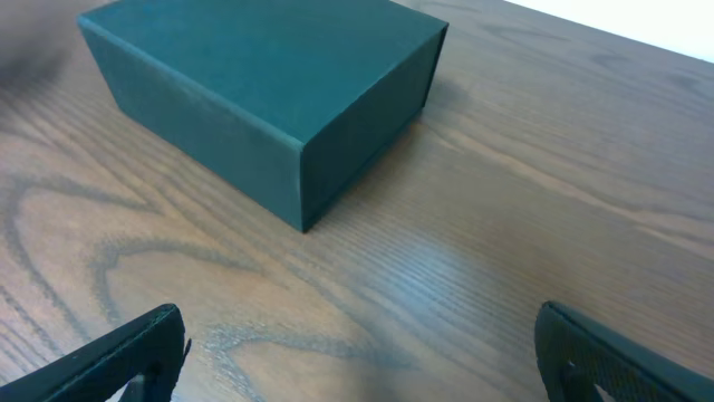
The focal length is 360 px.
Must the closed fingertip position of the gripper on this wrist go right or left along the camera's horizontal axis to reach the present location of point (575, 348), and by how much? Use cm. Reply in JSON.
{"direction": "right", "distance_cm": 4.7}

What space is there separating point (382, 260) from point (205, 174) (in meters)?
0.147

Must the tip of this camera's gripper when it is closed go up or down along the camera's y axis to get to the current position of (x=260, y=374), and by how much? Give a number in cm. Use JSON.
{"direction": "down", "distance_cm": 5.9}

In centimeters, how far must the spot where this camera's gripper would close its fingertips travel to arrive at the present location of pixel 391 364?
12.3

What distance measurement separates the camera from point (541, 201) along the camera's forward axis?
286 millimetres

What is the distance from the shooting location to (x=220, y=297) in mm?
217

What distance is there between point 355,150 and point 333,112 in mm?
53

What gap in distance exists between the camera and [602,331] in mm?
75

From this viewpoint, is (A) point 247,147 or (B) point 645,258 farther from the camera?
(B) point 645,258

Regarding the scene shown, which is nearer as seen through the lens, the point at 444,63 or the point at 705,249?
the point at 705,249

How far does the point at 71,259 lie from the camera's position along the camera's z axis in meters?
0.223

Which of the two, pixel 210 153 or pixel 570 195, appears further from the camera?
pixel 570 195

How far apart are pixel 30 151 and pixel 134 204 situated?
10.4 cm

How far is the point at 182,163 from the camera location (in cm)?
27.9

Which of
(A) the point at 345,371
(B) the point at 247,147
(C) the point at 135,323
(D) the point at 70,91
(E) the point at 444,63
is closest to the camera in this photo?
(C) the point at 135,323

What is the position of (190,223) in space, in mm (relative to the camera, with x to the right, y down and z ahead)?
(-112, 17, 246)

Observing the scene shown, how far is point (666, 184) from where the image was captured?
1.020 feet

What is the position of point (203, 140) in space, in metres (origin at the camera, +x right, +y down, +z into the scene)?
(-0.103, -0.041, 0.248)

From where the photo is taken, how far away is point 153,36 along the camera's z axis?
0.236m

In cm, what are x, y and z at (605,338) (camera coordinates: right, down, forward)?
(4.9, 2.7, 7.0)

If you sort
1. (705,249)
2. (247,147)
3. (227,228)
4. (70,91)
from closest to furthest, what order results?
(247,147)
(227,228)
(705,249)
(70,91)

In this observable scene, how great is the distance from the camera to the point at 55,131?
288 mm

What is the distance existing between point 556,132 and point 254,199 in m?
0.283

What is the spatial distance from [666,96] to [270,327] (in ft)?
1.567

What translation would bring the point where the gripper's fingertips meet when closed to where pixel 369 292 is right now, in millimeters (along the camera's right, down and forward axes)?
(10, 23, 132)

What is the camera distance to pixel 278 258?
23.6 centimetres

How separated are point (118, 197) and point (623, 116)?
1.528 ft
